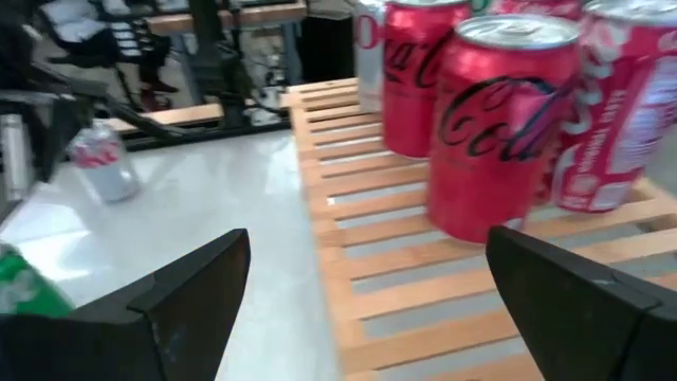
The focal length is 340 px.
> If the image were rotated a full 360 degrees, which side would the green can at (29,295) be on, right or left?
left
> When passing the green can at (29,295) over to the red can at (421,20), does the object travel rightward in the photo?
yes
